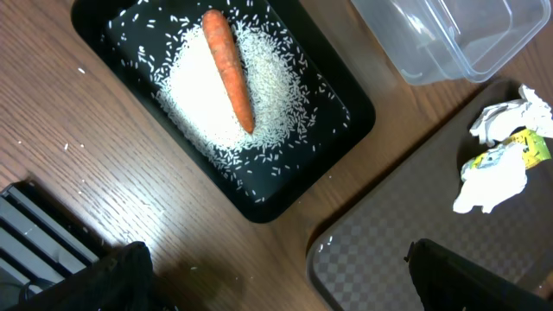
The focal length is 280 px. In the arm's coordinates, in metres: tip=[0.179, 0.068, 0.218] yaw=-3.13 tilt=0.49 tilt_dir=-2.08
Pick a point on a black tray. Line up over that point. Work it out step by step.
Black tray: pixel (348, 109)
Where the gripper would land: (225, 178)
Offset right in the picture: about 0.147 m
Offset up in the picture: about 0.082 m
Picture right, in the arm's axes = (cos(yaw), sin(yaw)) = (cos(-3.13), sin(-3.13)) = (-1.000, -0.012)
Picture up, in the arm's axes = (-sin(yaw), cos(yaw)) = (0.012, -1.000)
Move = offset right * picture right + offset up * picture up = 0.147 * (-1.000, -0.012) + 0.082 * (0.012, -1.000) = (-0.146, -0.084) m
Goal = tip + move = (0.179, 0.068) + (-0.146, -0.084) = (0.033, -0.016) m
Length of the move = sqrt((-0.146)^2 + (-0.084)^2) = 0.168 m
Lined up before the move (within 0.02 m)? 0.168 >= 0.02, so no
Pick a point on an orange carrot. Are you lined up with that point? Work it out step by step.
Orange carrot: pixel (216, 26)
Where the gripper would land: (225, 178)
Offset right in the picture: about -0.012 m
Offset up in the picture: about 0.155 m
Picture right, in the arm's axes = (cos(yaw), sin(yaw)) = (cos(-3.13), sin(-3.13)) = (-1.000, -0.012)
Picture up, in the arm's axes = (-sin(yaw), cos(yaw)) = (0.012, -1.000)
Move = offset right * picture right + offset up * picture up = -0.012 * (-1.000, -0.012) + 0.155 * (0.012, -1.000) = (0.014, -0.155) m
Goal = tip + move = (0.179, 0.068) + (0.014, -0.155) = (0.193, -0.087) m
Length of the move = sqrt(0.014^2 + (-0.155)^2) = 0.156 m
Lined up (within 0.02 m)? 0.156 >= 0.02, so no
